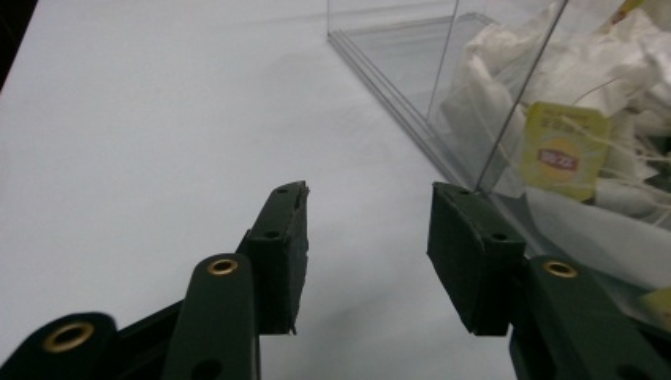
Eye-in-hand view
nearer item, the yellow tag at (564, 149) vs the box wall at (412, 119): The yellow tag
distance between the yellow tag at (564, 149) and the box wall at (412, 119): 9.9 cm
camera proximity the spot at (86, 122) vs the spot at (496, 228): The spot at (496, 228)
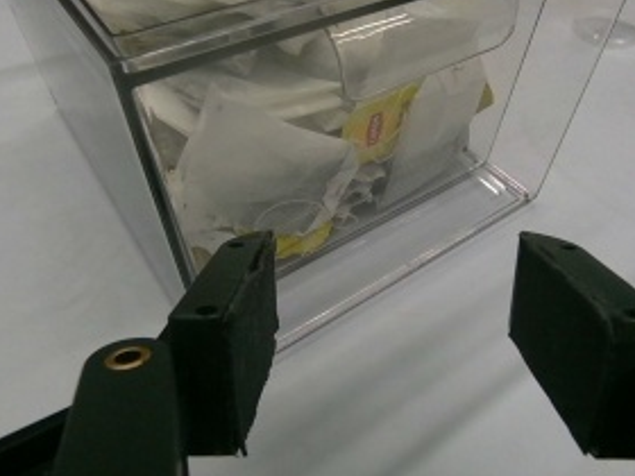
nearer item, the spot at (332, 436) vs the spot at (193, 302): The spot at (193, 302)
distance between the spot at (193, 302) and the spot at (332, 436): 9.7 cm
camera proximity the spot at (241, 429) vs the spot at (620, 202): The spot at (241, 429)
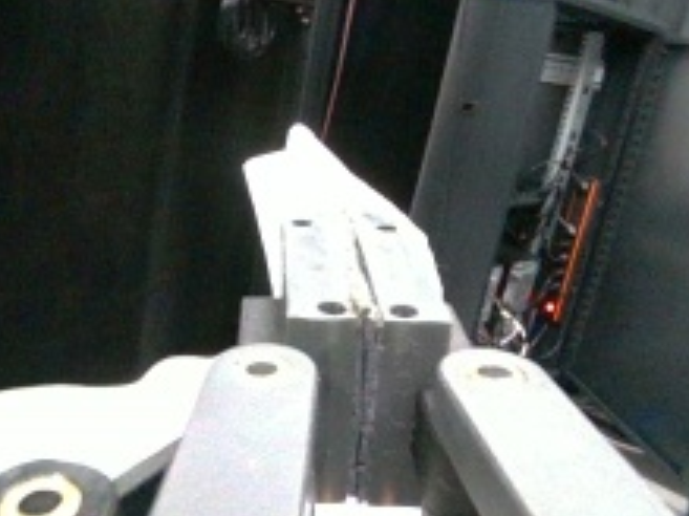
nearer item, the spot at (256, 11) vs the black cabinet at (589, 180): The spot at (256, 11)
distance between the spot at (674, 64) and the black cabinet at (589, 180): 36.9 cm
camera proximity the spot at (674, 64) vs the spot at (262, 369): The spot at (262, 369)
